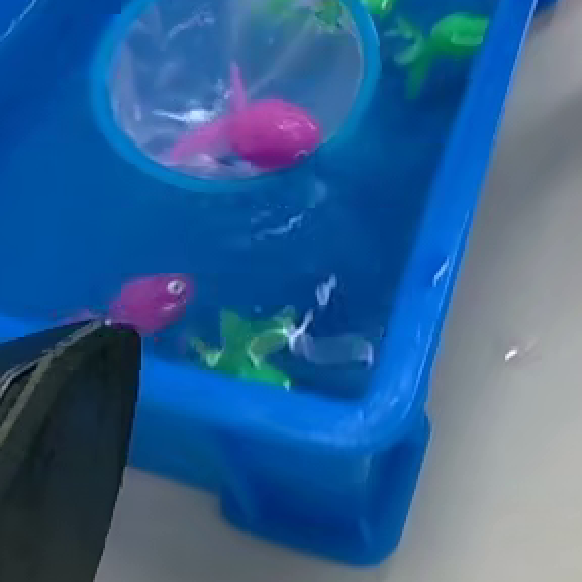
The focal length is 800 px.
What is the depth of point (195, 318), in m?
0.212
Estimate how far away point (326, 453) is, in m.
0.146
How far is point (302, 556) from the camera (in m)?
0.198
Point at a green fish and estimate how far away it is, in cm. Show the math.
Position in the image: (247, 346)
Edge pixels: (192, 346), (283, 349)
Apparent size = sqrt((283 - 192)^2 + (349 - 346)^2) = 91 px
Actual size ≈ 2.4 cm
Depth = focal length * actual size / apparent size = 800 * 2.4 / 91 = 21.1 cm
